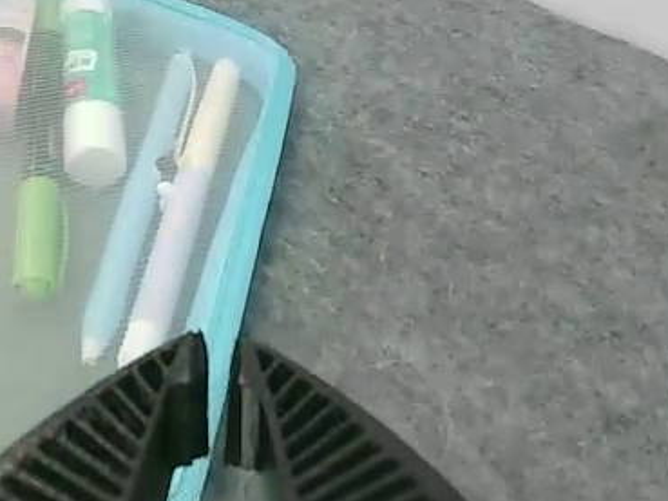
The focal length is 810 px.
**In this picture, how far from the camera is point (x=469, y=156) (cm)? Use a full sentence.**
Looking through the camera, point (x=469, y=156) is about 33.5 cm away.

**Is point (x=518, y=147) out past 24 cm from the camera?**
yep

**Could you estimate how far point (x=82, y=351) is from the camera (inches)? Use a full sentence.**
The estimated depth of point (x=82, y=351) from the camera is 9.0 in.

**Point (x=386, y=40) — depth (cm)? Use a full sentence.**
The distance from the camera to point (x=386, y=40) is 37.2 cm.

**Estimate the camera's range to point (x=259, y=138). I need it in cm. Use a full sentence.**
Along the camera's viewing axis, point (x=259, y=138) is 30.0 cm out.

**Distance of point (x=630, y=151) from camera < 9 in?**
nope

